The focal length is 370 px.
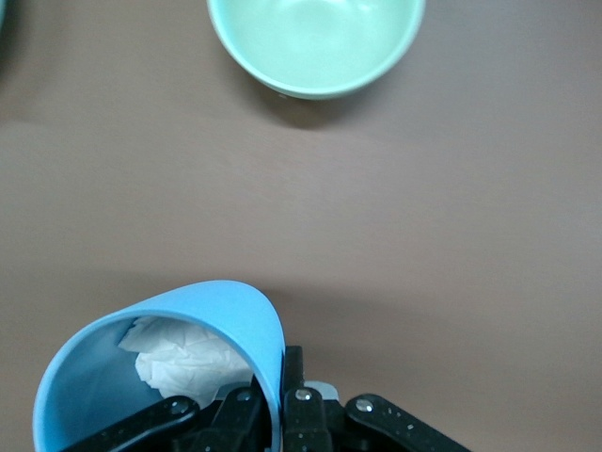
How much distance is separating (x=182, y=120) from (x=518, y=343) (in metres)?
0.317

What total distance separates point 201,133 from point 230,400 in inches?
8.36

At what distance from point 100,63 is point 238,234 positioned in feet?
0.541

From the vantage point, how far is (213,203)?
27.7cm

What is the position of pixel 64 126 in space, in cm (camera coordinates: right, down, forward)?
(-18.0, -7.8, 27.2)

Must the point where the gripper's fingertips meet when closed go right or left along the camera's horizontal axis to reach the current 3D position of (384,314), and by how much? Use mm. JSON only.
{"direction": "right", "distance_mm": 73}

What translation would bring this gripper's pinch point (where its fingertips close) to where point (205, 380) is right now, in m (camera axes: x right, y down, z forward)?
(-0.036, 0.008, 0.005)

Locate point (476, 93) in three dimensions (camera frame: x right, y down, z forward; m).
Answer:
(0.136, -0.107, 0.285)

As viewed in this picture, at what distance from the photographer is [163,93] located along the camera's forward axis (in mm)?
275

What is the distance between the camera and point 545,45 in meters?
0.287

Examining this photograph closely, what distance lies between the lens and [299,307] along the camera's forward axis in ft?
0.923

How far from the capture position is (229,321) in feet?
0.461

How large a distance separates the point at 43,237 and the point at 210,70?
0.178 meters

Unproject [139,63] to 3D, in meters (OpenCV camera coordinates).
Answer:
(-0.124, -0.126, 0.273)

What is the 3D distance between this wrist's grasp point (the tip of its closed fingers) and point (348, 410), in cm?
6.1

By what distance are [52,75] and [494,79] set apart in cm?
33.9

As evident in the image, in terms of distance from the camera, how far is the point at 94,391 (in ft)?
0.496

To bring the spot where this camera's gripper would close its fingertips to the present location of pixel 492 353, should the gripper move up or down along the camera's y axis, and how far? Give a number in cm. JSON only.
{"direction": "down", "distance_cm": 3.6}

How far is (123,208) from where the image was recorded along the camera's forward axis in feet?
0.900

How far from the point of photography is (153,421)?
0.103 m

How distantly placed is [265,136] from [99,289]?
172 millimetres

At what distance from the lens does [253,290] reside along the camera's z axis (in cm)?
23.5
